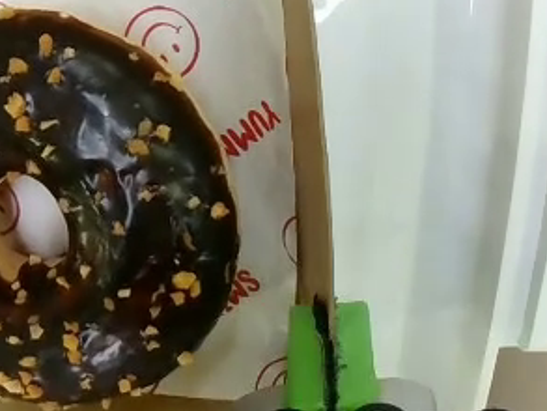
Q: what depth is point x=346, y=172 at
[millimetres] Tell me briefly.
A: The camera is separated from point x=346, y=172 by 164 mm.
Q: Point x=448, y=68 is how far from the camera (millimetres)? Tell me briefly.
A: The distance between the lens and point x=448, y=68 is 153 mm.
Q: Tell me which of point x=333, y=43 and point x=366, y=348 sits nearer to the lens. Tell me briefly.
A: Between point x=333, y=43 and point x=366, y=348, the lens is nearest to point x=366, y=348.
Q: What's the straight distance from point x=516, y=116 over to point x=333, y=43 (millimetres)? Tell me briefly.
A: Point x=333, y=43 lies at a distance from point x=516, y=116 of about 45 mm.
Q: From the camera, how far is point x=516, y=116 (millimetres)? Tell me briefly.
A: Point x=516, y=116 sits 146 mm from the camera.
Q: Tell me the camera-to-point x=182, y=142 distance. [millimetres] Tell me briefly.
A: The depth of point x=182, y=142 is 135 mm.
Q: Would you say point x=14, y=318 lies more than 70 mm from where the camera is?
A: Yes
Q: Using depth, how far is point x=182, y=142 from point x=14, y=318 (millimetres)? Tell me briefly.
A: The estimated distance from point x=14, y=318 to point x=182, y=142 is 56 mm.
